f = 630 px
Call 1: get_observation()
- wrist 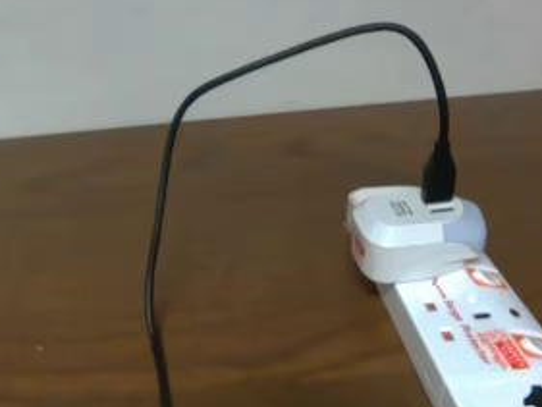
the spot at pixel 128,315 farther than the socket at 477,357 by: 7.2 cm
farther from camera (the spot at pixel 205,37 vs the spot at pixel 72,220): The spot at pixel 205,37
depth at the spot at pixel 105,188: 50.7 cm
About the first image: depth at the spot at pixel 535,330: 30.7 cm
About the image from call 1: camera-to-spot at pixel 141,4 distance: 55.7 cm
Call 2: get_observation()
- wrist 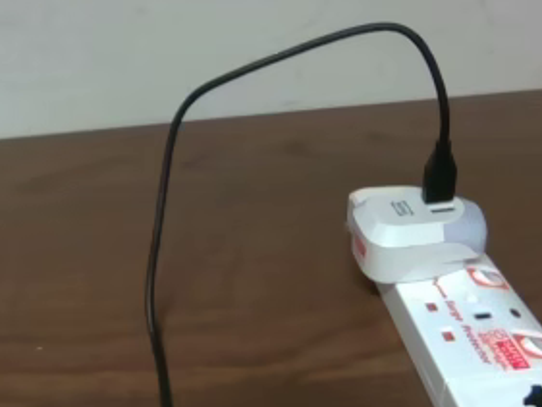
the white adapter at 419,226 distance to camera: 33.9 cm
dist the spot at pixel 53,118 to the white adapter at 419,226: 40.0 cm
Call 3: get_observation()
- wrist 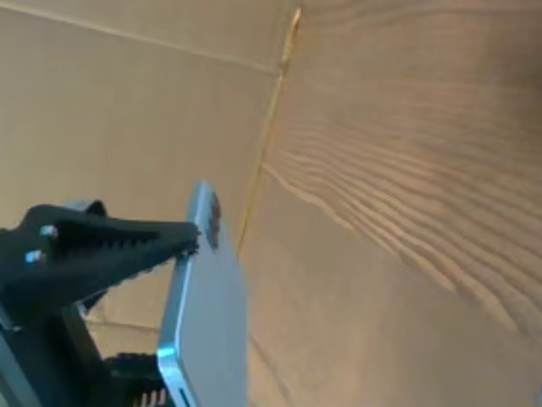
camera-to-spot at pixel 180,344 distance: 19.5 cm
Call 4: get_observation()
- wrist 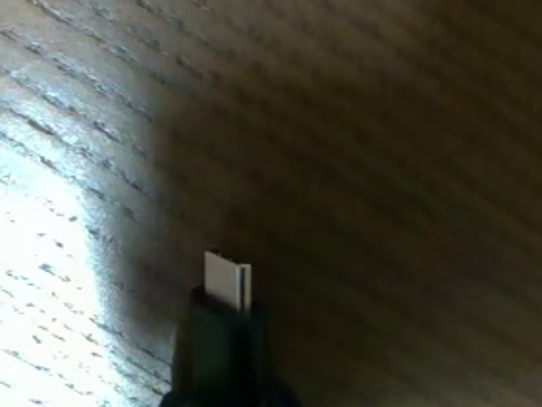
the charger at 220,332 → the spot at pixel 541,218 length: 4.6 cm
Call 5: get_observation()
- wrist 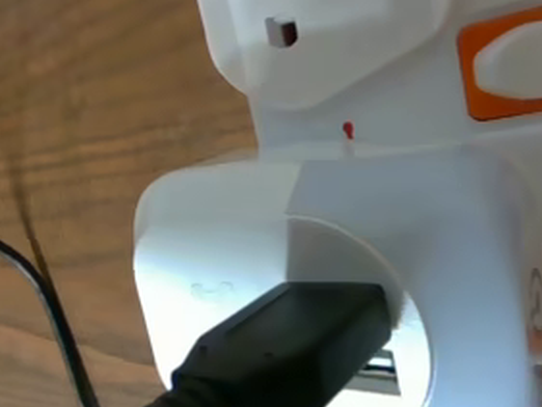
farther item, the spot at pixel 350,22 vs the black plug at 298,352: The spot at pixel 350,22
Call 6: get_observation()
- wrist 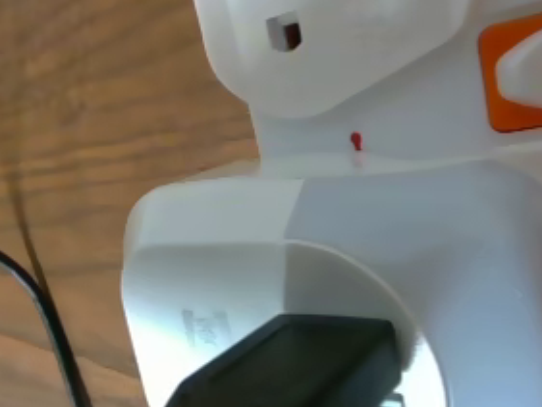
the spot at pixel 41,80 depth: 18.8 cm
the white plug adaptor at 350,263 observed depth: 7.6 cm
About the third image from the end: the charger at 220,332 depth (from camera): 8.7 cm
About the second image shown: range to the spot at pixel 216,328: 35.5 cm
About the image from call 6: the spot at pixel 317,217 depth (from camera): 8.0 cm
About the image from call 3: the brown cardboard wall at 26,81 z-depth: 74.0 cm
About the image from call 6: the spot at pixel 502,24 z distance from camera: 9.0 cm
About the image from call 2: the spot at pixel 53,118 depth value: 59.6 cm
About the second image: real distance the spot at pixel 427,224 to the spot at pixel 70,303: 21.7 cm
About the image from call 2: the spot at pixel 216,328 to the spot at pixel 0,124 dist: 36.4 cm
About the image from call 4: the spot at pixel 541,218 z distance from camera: 8.9 cm
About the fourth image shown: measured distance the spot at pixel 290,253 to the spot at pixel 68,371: 3.9 cm
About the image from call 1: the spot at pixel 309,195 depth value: 47.6 cm
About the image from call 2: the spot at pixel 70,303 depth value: 37.9 cm
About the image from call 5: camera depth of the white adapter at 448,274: 8.3 cm
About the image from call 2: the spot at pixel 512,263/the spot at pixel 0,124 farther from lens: The spot at pixel 0,124
